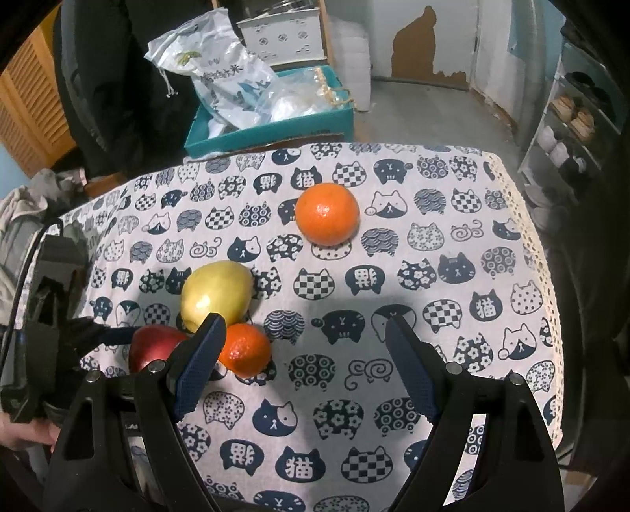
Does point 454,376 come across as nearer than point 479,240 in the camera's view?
Yes

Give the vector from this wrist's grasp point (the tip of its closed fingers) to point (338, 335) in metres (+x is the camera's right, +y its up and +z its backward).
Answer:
(0.029, -0.037, -0.083)

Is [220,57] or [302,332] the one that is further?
[220,57]

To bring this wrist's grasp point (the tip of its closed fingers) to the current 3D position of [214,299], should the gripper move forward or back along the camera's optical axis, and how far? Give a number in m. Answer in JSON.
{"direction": "forward", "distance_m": 0.058}

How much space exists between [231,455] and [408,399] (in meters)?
0.160

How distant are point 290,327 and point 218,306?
73mm

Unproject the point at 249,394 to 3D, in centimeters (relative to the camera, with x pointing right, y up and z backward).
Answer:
(-5.0, -12.6, -19.1)

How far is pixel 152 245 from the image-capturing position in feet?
0.942

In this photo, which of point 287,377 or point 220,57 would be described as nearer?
point 287,377

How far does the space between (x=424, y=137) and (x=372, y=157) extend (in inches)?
32.59

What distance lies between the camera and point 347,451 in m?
0.146

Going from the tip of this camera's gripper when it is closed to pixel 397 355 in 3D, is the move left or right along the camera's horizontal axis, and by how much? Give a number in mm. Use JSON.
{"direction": "right", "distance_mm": 41}

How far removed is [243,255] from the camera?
0.885 feet

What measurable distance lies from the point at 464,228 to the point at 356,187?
137 mm

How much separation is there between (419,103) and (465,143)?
383 millimetres

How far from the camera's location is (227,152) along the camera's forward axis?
0.446 metres

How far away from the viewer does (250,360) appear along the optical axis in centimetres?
17.8

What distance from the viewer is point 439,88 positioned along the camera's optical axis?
43.89 inches

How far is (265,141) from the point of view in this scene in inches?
17.18

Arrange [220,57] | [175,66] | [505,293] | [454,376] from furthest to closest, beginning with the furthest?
[220,57] → [175,66] → [505,293] → [454,376]

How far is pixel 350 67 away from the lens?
78.6 cm

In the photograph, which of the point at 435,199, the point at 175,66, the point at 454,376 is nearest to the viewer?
the point at 454,376

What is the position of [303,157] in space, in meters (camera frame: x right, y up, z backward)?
(-0.001, 0.126, -0.298)

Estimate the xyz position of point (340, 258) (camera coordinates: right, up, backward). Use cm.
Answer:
(3.7, -0.4, -25.1)

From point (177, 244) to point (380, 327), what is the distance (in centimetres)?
26.0

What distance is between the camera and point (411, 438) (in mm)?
144

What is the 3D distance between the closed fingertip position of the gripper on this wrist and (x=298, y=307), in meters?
0.105
